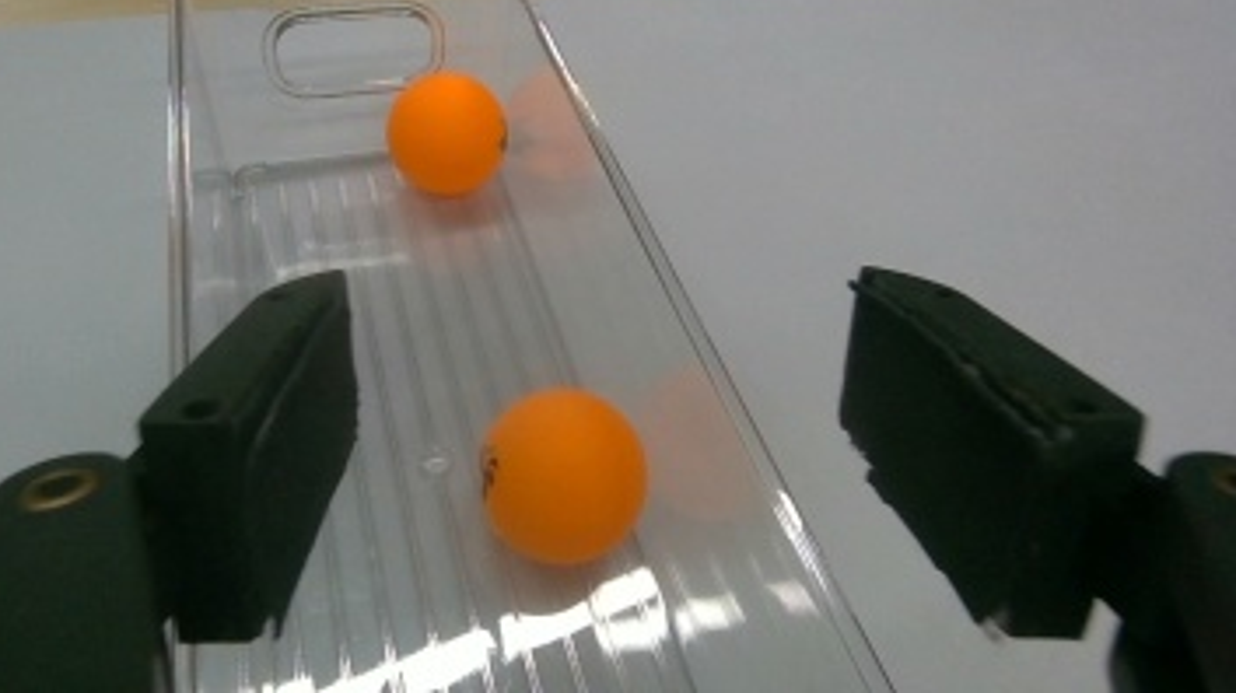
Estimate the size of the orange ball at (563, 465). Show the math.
Actual size ≈ 3.9 cm
Edges: (563, 390), (563, 561)
Apparent size = 561 − 390 = 171 px
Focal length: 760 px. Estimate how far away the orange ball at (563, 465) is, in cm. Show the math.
Depth = focal length × actual size ÷ apparent size = 760 × 3.9 ÷ 171 = 17.3 cm
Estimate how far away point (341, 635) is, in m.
0.180
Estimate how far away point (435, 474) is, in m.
0.206
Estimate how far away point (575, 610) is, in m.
0.187
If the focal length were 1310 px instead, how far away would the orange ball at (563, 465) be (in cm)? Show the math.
Depth = focal length × actual size ÷ apparent size = 1310 × 3.9 ÷ 171 = 29.9 cm
